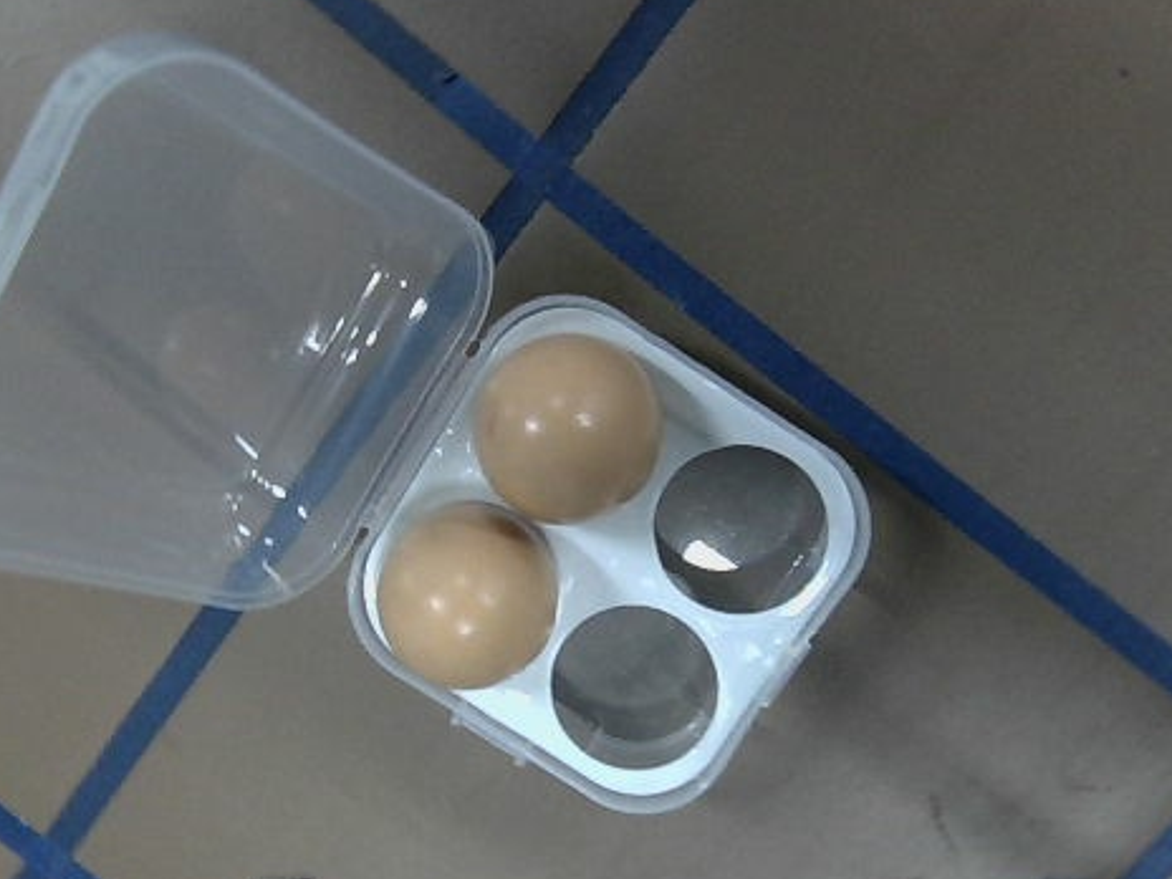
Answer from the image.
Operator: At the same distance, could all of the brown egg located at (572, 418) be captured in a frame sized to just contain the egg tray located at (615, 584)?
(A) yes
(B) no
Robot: A
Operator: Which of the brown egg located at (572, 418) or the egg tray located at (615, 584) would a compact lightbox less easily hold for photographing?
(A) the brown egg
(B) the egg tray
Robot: B
